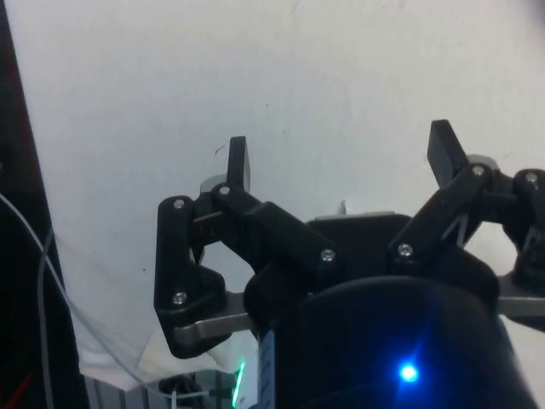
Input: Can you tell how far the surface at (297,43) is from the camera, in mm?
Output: about 512 mm
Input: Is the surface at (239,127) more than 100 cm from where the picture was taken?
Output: no
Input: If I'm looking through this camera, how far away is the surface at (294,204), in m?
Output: about 0.601 m
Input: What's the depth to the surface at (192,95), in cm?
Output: about 55.9 cm
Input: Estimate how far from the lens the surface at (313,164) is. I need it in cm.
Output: about 57.3 cm
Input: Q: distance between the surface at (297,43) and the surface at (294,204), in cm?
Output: about 18.1 cm
